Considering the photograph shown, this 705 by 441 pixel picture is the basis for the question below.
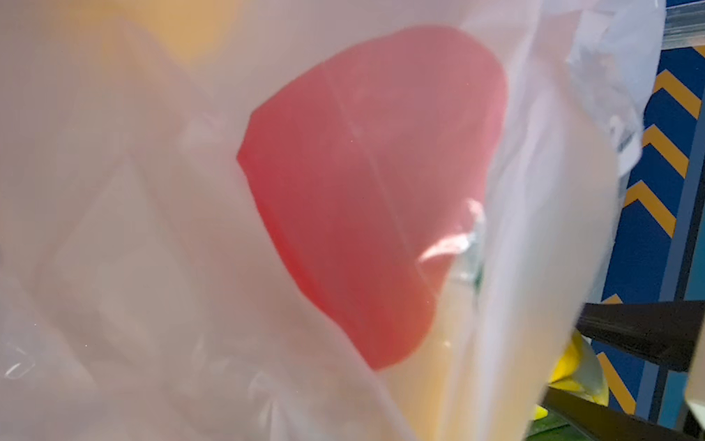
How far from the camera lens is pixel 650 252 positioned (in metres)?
0.78

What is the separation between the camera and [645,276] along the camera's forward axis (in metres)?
0.78

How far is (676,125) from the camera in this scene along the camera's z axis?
2.645ft

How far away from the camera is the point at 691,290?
29.27 inches
